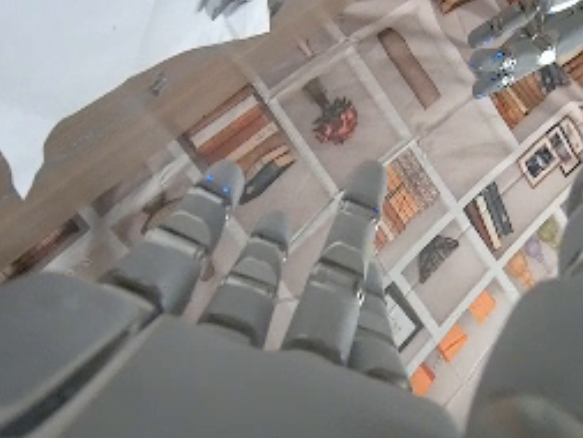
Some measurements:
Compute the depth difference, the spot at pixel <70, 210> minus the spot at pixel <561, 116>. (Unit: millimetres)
-393
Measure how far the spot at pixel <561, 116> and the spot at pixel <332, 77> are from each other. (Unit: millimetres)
559
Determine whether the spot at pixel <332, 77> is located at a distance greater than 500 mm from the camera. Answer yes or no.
yes
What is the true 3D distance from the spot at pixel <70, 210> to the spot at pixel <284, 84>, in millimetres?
386
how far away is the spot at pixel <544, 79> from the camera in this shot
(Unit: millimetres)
1087
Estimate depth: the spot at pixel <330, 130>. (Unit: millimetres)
904
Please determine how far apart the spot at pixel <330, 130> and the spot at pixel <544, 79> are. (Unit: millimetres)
553
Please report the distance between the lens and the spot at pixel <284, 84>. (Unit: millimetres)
890
